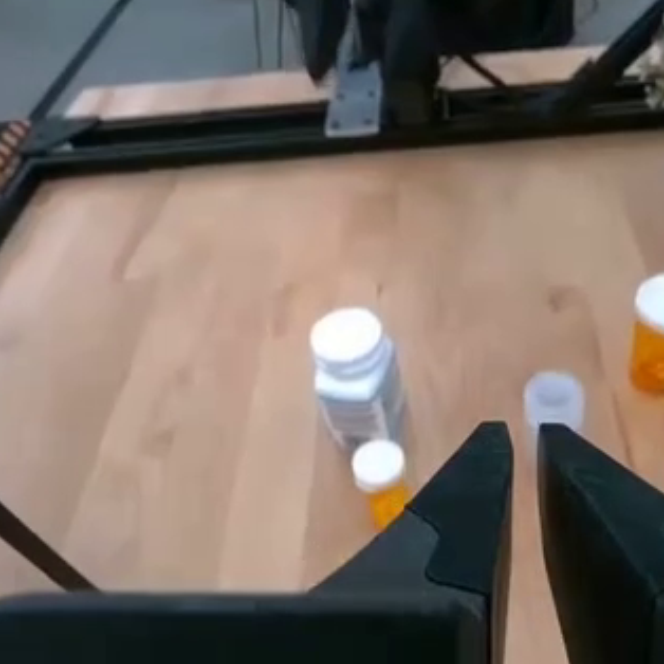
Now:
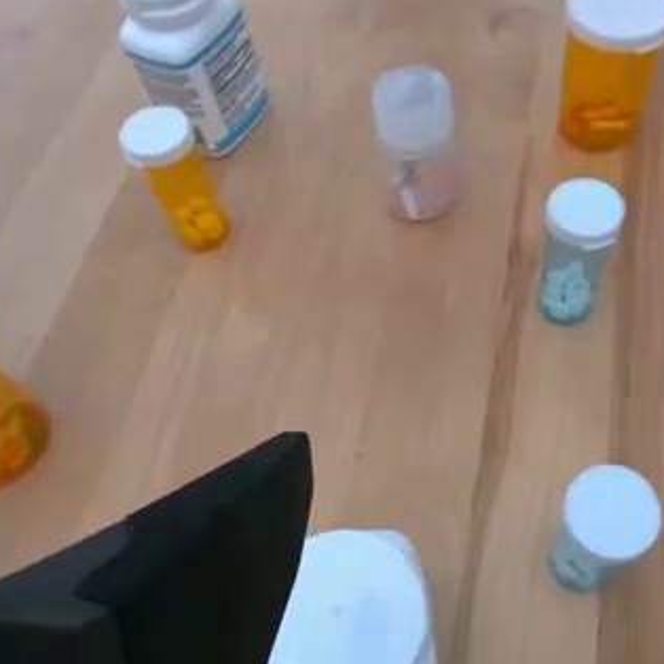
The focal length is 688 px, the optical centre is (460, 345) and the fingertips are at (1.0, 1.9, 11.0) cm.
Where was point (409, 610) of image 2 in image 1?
out of view
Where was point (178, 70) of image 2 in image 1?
[364, 404]
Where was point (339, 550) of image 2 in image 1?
out of view
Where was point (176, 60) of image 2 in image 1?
[362, 398]
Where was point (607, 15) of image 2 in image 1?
out of view
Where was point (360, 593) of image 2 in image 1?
out of view
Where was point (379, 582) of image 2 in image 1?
out of view
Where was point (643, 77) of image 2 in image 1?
out of view
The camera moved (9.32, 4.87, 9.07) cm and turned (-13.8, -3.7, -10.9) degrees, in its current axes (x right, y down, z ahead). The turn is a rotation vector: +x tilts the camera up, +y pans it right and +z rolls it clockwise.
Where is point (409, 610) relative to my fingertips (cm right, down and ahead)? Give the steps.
In image 1: out of view, so can't triangulate
Estimated depth: about 15.2 cm
Right of the camera = (x - centre x) * depth / focal length = (409 - 460) * 15.2 / 688 = -1.1 cm
Down from the camera = (y - centre y) * depth / focal length = (610 - 345) * 15.2 / 688 = 5.9 cm
From the fingertips = (right, down, depth) - fingertips = (-1.1, 5.9, 15.2) - (1.0, 1.9, 11.0) = (-2.1, 4.0, 4.2) cm
Between the fingers? no
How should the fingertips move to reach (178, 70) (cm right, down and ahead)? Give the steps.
In image 1: (364, 404)
Lens distortion: small
Without the rotation = (364, 404) rotated by (13.8, 3.7, 10.9) degrees = (414, 223)
Parallax in x = 414 - 178 = 236 px
Pixels from centre = 414 - 460 = -46 px
Depth = (focal length * move right - pixels from centre * move ahead) / parallax = (688 * 9.32 - (-46) * 9.07) / 236 = (6412.16 - (-417.22)) / 236 = 6829.38 / 236 = 28.9 cm
Right of the camera: about -11.9 cm
Down from the camera: about -11.7 cm
From the fingertips = (right, down, depth) - fingertips = (-11.9, -11.7, 28.9) - (1.0, 1.9, 11.0) = (-12.9, -13.6, 17.9) cm
Between the fingers? no
